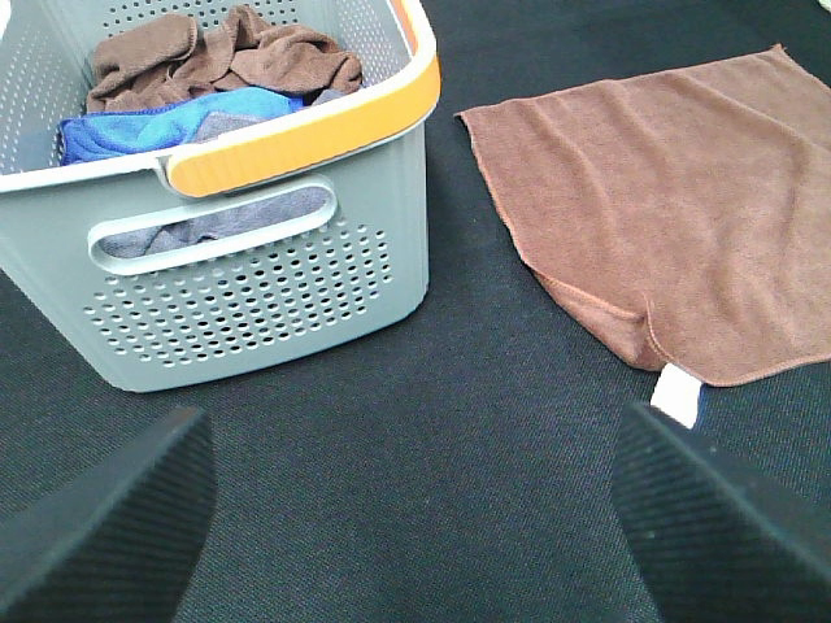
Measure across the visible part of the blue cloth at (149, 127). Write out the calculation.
Physical size ≈ 18.5 cm
Edges: (62, 142), (300, 103)
Size in the image = √((300 − 62)² + (142 − 103)²) = 241 px
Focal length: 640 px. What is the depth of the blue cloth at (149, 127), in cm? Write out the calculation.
Distance = focal length × physical size / size in the image = 640 × 18.5 / 241 = 49.1 cm
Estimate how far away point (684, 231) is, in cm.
48.8
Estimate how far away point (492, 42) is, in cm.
69.0
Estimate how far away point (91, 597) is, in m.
0.077
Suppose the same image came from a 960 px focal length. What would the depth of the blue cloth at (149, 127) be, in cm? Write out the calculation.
Distance = focal length × physical size / size in the image = 960 × 18.5 / 241 = 73.7 cm
